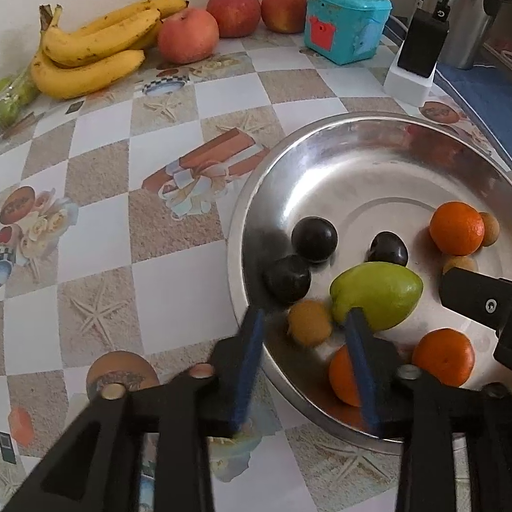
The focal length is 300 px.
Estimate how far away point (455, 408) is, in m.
0.062
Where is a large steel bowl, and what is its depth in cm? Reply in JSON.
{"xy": [370, 174], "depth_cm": 22.8}
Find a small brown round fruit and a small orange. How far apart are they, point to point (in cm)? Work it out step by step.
Small brown round fruit: pixel (308, 315), depth ≈ 15.3 cm
Small orange: pixel (444, 353), depth ≈ 14.1 cm
Gap across the image ≈ 7.7 cm
Depth gap = 15.3 - 14.1 = 1.2 cm
Distance = √(gap across the image² + depth gap²) = √(7.7² + 1.2²) = 7.8 cm
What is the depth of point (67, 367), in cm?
13.7
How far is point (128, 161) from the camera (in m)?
0.216
